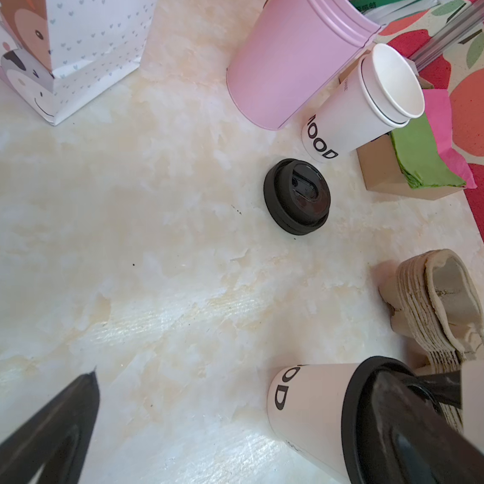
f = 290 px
**Which of the two, the gift bag near (55, 32) or the black sip lid, is closer to the gripper's fingertips right now?**
gift bag

**To keep away from the cup, should the gripper head left or head right?**
left

**Is the gripper's fingertip position past the cup after moving 13 cm forward? Write 1 for yes and 0 for no.**
0

